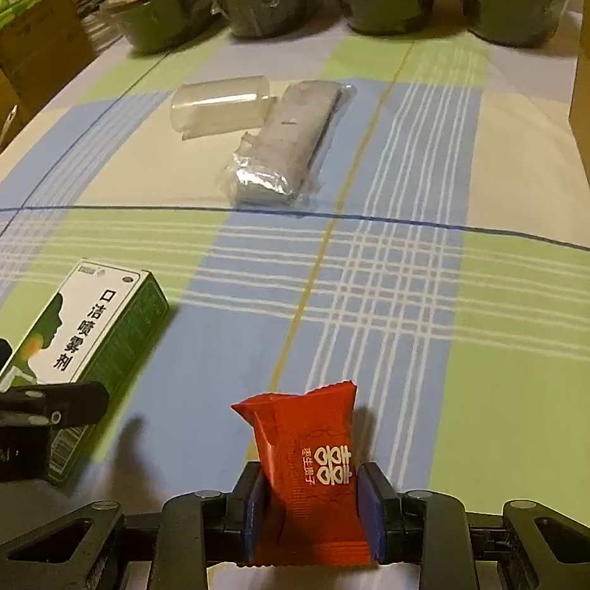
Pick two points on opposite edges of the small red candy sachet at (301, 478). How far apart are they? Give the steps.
Physical span ≈ 5.3 cm
Edges: (294, 395), (309, 564)
Apparent span = √((309 - 294)² + (564 - 395)²) = 170 px
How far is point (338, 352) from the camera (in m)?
0.22
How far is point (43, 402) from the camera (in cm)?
14.7
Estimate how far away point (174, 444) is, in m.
0.21
